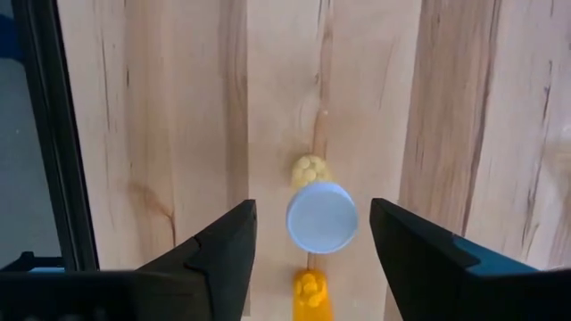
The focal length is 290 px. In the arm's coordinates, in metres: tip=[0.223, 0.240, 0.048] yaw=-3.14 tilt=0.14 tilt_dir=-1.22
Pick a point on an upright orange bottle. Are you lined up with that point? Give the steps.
Upright orange bottle: at (322, 218)
Going straight down, the gripper lands at: (319, 210)
Offset right in the image ≈ 0.001 m
Offset up in the image ≈ -0.002 m
Image right, in the arm's axes = (cos(yaw), sin(yaw)) = (cos(-3.14), sin(-3.14)) = (-1.000, -0.002)
Image up, in the arm's axes = (-sin(yaw), cos(yaw)) = (0.002, -1.000)
Move = offset right × image right + offset up × image up = 0.001 × (-1.000, -0.002) + (-0.002) × (0.002, -1.000) = (-0.001, 0.002) m
New position = tip + move = (0.223, 0.240) + (-0.001, 0.002) = (0.222, 0.242) m
Length of the move = √((-0.001)² + 0.002²) = 0.002 m
Lined up (within 0.02 m)? 0.002 < 0.02, so yes
